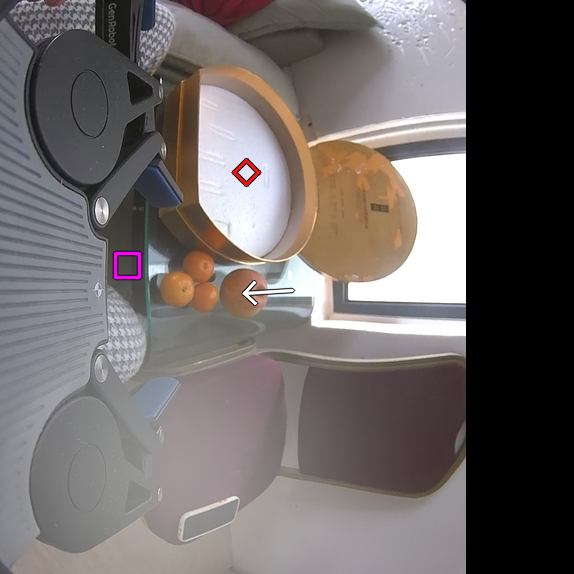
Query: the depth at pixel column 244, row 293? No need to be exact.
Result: Pixel column 244, row 293 sits about 15 inches away.
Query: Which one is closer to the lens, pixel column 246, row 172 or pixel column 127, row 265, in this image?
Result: Pixel column 127, row 265 is in front.
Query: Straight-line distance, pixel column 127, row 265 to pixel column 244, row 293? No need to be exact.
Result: Around 7 inches, point to point.
